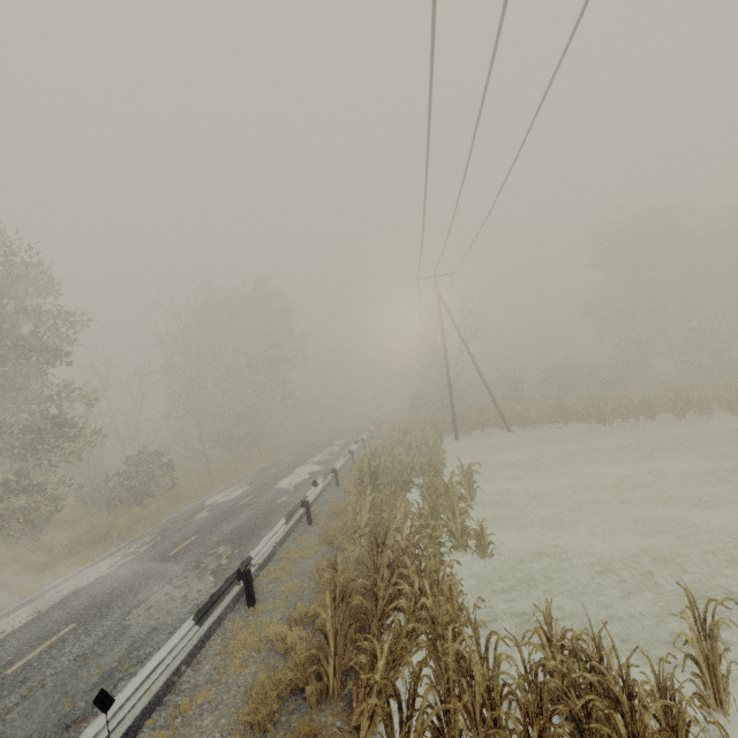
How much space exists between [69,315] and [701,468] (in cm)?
2728

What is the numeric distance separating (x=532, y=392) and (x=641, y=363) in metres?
13.0

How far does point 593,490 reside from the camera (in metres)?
13.7

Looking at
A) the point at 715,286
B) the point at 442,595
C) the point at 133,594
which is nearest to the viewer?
the point at 442,595

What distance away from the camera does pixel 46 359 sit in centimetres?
1400

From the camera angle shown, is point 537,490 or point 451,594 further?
point 537,490

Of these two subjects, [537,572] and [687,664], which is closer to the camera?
[687,664]

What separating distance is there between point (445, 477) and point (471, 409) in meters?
22.5

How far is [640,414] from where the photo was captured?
22281 mm

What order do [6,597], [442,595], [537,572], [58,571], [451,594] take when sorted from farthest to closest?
[58,571] → [6,597] → [537,572] → [451,594] → [442,595]

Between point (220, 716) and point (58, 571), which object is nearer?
point (220, 716)

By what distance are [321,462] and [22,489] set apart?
1478 cm

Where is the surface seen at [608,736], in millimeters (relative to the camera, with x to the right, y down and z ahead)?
(2515, 3861, 3879)

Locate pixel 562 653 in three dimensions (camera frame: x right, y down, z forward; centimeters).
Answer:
(262, 385, 500)

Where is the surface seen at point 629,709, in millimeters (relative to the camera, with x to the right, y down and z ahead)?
(2822, 3697, 4004)

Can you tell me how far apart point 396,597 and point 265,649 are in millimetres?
2703

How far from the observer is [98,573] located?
472 inches

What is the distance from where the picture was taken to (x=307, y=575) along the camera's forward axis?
9805mm

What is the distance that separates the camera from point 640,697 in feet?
12.2

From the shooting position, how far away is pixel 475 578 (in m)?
9.32

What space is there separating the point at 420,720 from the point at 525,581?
580 cm
